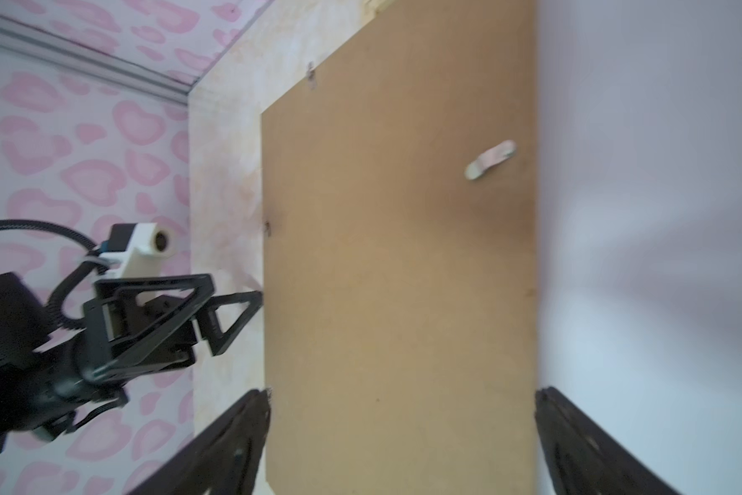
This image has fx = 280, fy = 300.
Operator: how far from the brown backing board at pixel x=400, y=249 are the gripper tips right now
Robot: The brown backing board at pixel x=400, y=249 is located 10.9 centimetres from the end effector's fingertips.
